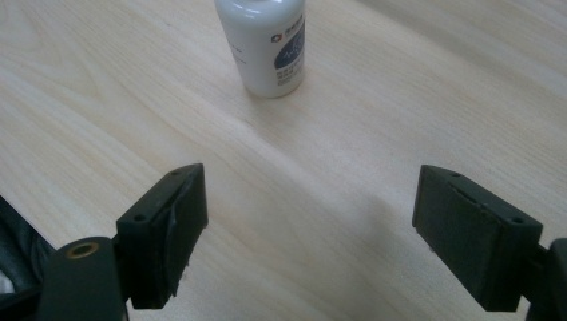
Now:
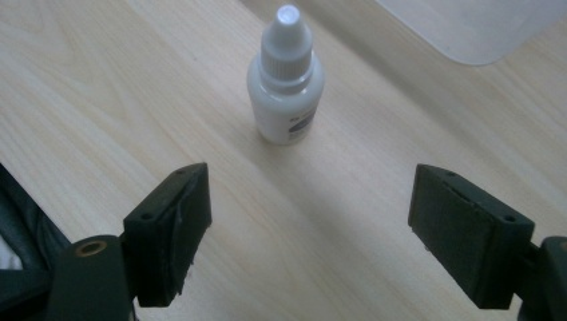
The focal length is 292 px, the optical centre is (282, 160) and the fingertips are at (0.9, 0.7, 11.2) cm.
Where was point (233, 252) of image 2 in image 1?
[230, 224]
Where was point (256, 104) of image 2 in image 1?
[229, 27]
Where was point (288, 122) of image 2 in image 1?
[270, 44]
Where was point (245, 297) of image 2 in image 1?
[250, 277]
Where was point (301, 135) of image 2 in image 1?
[293, 79]
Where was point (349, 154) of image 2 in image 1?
[353, 98]
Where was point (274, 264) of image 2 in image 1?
[280, 232]
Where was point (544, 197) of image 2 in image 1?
out of view
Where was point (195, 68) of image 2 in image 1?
[170, 34]
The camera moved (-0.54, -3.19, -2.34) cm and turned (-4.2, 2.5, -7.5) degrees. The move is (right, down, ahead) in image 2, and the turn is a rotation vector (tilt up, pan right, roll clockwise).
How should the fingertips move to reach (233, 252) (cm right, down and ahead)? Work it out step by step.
Match in image 1: (230, 224)
Lens distortion: small
Without the rotation = (230, 224) rotated by (4.2, -2.5, 7.5) degrees = (211, 194)
Parallax in y = 194 − 252 = -58 px
Pixels from centre = 194 − 160 = 34 px
Depth = (focal length × move down − pixels from centre × move ahead) ÷ parallax = (292 × (-3.19) − 34 × (-2.34)) ÷ (-58) = (-931.48 − (-79.56)) ÷ (-58) = -851.92 ÷ (-58) = 14.7 cm
Right of the camera = (x − centre x) × depth ÷ focal length = (233 − 282) × 14.7 ÷ 292 = -2.5 cm
Down from the camera = (y − centre y) × depth ÷ focal length = (252 − 160) × 14.7 ÷ 292 = 4.6 cm
From the fingertips = (right, down, depth) − fingertips = (-2.5, 4.6, 14.7) − (0.9, 0.7, 11.2) = (-3.4, 3.9, 3.5) cm
If I closed now, would that point be between the fingertips? no
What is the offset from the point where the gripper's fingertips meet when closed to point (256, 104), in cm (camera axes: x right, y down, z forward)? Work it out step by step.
Match in image 1: (229, 27)
Lens distortion: small
Without the rotation = (229, 27) rotated by (4.2, -2.5, 7.5) degrees = (234, -8)
Parallax in y = -8 − 104 = -112 px
Pixels from centre = -8 − 160 = -168 px
Depth = (focal length × move down − pixels from centre × move ahead) ÷ parallax = (292 × (-3.19) − (-168) × (-2.34)) ÷ (-112) = (-931.48 − 393.12) ÷ (-112) = -1324.6 ÷ (-112) = 11.8 cm
Right of the camera = (x − centre x) × depth ÷ focal length = (256 − 282) × 11.8 ÷ 292 = -1.1 cm
Down from the camera = (y − centre y) × depth ÷ focal length = (104 − 160) × 11.8 ÷ 292 = -2.3 cm
From the fingertips = (right, down, depth) − fingertips = (-1.1, -2.3, 11.8) − (0.9, 0.7, 11.2) = (-2.0, -3.0, 0.6) cm
If I closed now, would that point be between the fingertips? no
